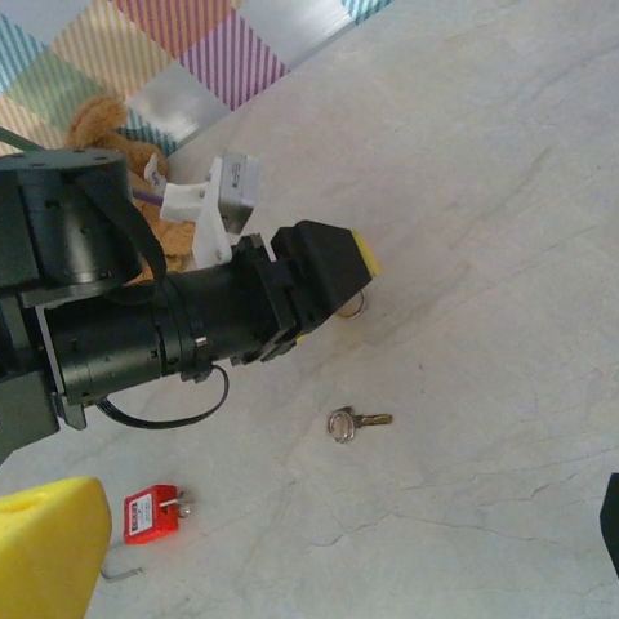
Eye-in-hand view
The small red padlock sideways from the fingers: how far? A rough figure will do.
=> Left by 16 cm
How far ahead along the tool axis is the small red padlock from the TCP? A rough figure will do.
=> About 23 cm
